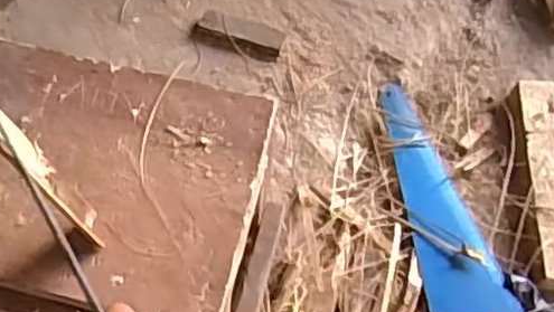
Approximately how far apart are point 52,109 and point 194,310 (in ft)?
0.742

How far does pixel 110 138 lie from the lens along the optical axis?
612 mm

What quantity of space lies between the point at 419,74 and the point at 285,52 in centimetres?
17.8

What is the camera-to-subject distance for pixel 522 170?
86.2 centimetres

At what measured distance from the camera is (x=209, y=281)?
557mm

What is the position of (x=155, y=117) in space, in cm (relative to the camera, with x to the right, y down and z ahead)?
(-10.9, -3.4, 62.3)

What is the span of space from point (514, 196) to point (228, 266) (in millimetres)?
428

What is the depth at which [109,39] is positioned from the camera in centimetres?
92.8

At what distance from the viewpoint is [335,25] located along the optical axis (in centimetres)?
95.4

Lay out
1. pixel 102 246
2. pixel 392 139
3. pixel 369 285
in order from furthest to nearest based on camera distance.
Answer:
1. pixel 392 139
2. pixel 369 285
3. pixel 102 246

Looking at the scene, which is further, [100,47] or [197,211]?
[100,47]

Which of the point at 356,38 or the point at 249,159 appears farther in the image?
the point at 356,38

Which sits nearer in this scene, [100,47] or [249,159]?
[249,159]

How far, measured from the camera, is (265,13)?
0.957m

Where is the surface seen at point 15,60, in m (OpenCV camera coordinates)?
(-0.249, -0.090, 0.645)

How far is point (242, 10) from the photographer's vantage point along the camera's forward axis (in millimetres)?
956

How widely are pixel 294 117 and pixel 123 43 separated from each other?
0.253 metres

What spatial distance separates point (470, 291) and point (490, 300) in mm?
22

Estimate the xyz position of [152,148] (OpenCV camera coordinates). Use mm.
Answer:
(-109, -7, 609)

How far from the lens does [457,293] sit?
2.592ft

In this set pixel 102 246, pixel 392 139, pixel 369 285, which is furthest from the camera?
pixel 392 139

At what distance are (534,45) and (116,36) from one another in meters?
0.564

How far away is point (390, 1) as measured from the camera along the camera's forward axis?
3.204ft
